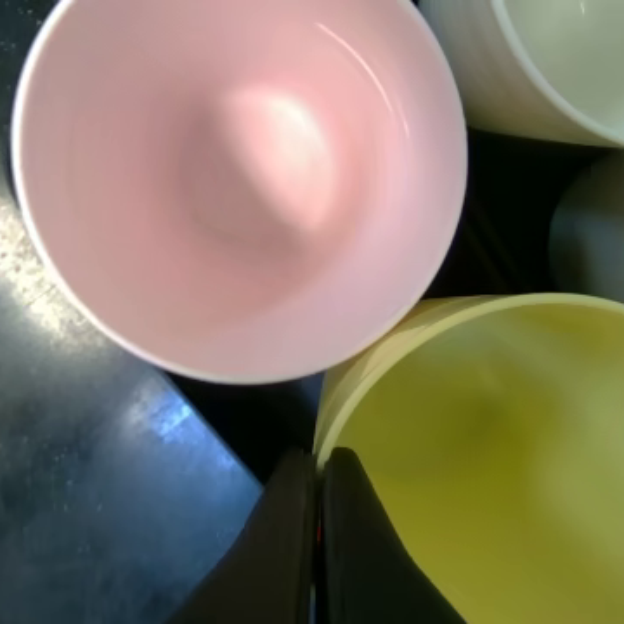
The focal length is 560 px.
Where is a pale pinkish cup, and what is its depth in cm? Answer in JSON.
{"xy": [240, 127], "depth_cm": 15.9}
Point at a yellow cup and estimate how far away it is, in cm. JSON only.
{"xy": [539, 418], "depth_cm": 14.5}
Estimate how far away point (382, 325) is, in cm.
10.3
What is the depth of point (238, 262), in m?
0.155
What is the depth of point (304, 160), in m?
0.162
